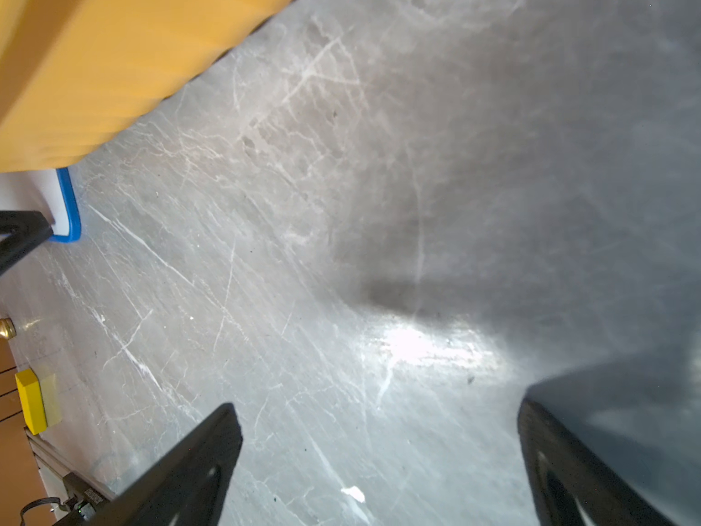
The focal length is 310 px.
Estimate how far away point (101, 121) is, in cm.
14.0
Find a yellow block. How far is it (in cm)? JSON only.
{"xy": [28, 382], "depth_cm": 41.4}
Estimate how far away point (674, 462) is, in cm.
8.1
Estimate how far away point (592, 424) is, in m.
0.089
